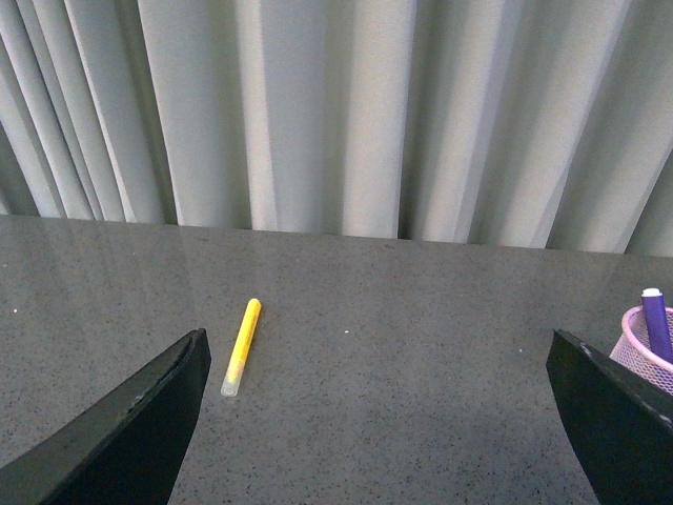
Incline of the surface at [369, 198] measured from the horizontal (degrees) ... 85 deg
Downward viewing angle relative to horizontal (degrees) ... 30 deg
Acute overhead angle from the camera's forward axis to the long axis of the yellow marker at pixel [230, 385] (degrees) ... 1 deg
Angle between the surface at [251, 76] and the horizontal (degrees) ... 85 deg
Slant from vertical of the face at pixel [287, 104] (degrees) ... 3 deg
